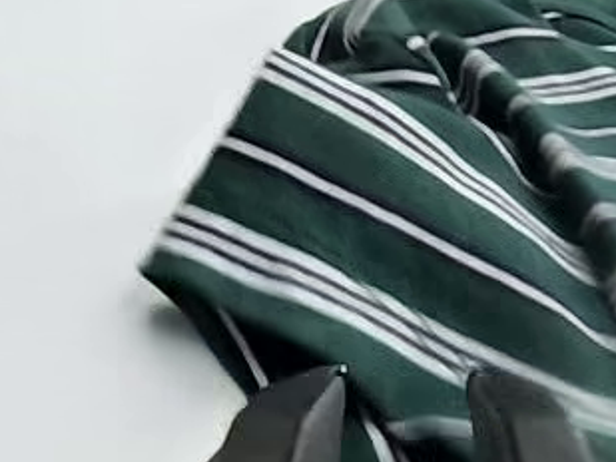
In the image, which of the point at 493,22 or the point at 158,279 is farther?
the point at 493,22

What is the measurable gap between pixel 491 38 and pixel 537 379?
12.9 centimetres

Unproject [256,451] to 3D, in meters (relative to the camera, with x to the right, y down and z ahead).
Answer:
(-0.006, 0.026, 0.069)

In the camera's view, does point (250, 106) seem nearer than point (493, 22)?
Yes

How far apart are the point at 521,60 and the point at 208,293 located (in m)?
0.14

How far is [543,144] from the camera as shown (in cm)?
16.9

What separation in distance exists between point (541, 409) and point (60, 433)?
0.09 metres

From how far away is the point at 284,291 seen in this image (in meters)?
0.12

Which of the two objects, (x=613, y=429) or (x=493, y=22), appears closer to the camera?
(x=613, y=429)

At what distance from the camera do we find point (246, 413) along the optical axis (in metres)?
0.08

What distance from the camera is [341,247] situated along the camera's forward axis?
0.425 feet

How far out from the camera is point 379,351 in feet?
0.37

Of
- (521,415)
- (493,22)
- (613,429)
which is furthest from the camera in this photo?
(493,22)

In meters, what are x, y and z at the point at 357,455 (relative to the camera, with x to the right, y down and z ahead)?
(0.009, 0.040, 0.103)

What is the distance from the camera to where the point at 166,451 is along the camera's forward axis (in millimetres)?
110

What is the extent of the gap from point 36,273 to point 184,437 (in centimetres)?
4.8

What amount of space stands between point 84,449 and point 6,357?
0.03 metres

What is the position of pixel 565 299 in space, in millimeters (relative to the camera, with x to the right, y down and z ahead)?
(61, 16, 137)

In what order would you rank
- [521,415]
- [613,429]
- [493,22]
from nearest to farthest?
[521,415] → [613,429] → [493,22]

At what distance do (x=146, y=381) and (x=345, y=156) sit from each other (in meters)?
0.07

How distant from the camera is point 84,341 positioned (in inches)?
4.86

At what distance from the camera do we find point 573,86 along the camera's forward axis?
20.1cm

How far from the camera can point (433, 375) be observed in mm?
111
